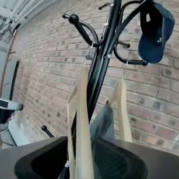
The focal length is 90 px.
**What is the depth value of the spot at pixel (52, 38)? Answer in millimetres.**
877 millimetres

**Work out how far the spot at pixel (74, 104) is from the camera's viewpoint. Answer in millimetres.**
635 millimetres

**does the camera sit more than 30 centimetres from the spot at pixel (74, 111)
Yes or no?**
Yes

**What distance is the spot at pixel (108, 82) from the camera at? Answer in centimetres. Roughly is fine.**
53 centimetres

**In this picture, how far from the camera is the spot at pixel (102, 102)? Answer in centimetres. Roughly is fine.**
54 centimetres

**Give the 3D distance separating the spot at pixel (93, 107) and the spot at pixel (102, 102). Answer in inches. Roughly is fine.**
12 inches

